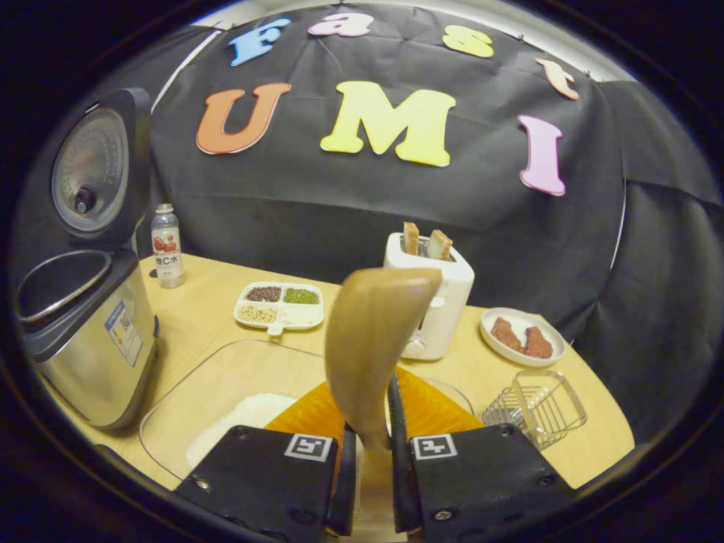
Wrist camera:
Estimate how far from the lens pixel x=354, y=250 is. Answer in centimetres. Digits only.
64.0

is pixel x=451, y=124 further away than 36 cm from cam
True or false?
True.

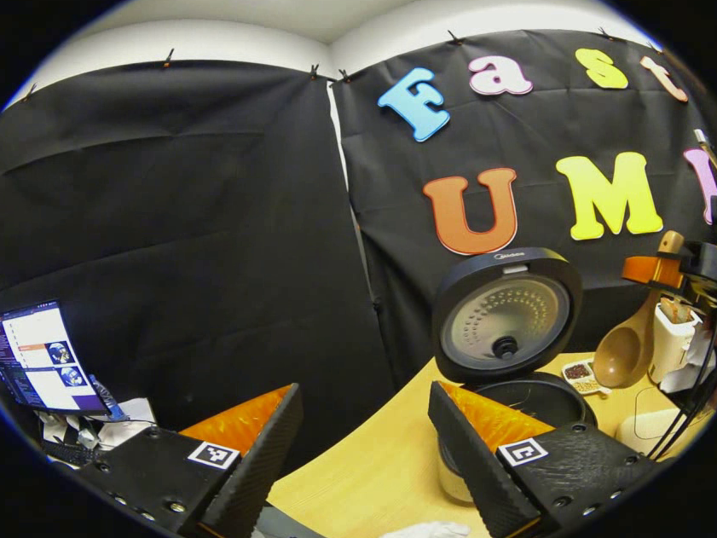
Estimate how far from the lens pixel x=195, y=246 is. Answer in centimetres. Digits only.
66.7

is pixel x=338, y=393 further away than 130 cm from cam
True or false?
False.

